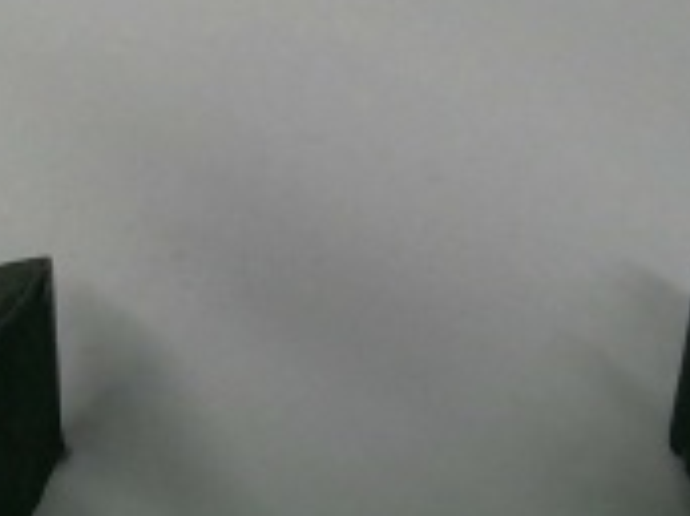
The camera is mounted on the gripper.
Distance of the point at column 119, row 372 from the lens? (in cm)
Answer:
About 10 cm from the camera.
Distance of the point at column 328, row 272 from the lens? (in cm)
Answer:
About 11 cm from the camera.
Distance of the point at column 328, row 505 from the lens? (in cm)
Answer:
About 10 cm from the camera.
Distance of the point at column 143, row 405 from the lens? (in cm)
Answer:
About 10 cm from the camera.
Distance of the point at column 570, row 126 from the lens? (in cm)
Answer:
About 12 cm from the camera.
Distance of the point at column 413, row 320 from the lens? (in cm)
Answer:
About 11 cm from the camera.
